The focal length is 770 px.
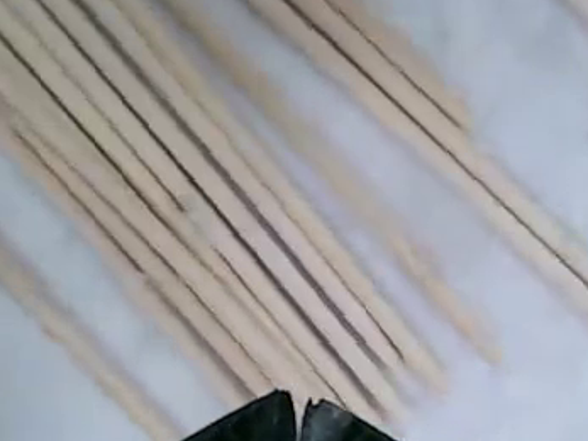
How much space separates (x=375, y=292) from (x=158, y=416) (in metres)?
0.069

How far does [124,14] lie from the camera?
183 millimetres

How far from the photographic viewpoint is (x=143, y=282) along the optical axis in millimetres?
201

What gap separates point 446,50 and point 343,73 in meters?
0.028

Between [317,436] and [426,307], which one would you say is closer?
[317,436]

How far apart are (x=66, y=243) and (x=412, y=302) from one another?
0.306ft

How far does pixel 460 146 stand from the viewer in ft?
0.666

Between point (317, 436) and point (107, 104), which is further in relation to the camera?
point (107, 104)

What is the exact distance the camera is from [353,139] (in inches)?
7.78

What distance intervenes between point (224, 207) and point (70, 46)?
0.173 ft

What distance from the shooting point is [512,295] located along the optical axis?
0.215 metres

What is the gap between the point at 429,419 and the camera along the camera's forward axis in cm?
22.1

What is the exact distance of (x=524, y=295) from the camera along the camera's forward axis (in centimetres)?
21.5

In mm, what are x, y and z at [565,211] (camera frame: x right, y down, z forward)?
(74, -2, 210)

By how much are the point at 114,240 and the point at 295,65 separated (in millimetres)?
64

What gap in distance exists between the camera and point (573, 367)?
0.731 ft

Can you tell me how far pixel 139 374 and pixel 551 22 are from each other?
0.467ft

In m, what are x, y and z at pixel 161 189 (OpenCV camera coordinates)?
(-0.033, -0.008, 0.195)

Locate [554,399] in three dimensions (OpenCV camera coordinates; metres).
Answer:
(0.077, 0.053, 0.225)

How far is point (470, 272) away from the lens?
0.211m

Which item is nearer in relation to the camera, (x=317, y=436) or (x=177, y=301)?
(x=317, y=436)
